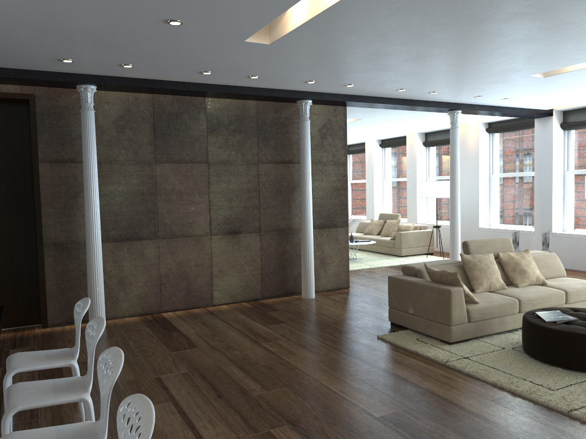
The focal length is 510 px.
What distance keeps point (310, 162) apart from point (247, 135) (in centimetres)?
99

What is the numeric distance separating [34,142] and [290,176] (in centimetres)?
343

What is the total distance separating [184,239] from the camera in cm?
689

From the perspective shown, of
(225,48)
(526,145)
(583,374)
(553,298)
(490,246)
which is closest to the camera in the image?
(583,374)

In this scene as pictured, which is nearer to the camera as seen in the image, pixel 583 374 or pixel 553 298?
pixel 583 374

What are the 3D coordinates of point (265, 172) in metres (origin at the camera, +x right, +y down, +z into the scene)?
(-0.40, -0.69, 7.40)

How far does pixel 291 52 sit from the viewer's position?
512 centimetres

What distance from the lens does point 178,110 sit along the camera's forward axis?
6775 millimetres

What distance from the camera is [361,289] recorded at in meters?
8.07

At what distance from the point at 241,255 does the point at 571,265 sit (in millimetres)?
6315

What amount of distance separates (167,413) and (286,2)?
3149mm

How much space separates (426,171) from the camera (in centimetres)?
1323

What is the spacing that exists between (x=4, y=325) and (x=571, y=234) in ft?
30.5

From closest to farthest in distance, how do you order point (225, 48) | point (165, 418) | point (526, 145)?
1. point (165, 418)
2. point (225, 48)
3. point (526, 145)

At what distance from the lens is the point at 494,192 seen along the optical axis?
1133cm

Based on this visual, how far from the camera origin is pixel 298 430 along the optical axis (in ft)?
11.1

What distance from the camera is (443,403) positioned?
3770 mm

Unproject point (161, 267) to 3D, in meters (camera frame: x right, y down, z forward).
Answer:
(-1.75, 0.64, 6.76)

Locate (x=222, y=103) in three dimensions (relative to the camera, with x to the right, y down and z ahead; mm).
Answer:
(-975, -1619, 7056)

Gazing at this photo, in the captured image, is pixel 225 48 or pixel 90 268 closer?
pixel 225 48

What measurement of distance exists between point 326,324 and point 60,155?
3.80 m

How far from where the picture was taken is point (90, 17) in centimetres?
397

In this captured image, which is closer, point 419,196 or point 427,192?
point 427,192
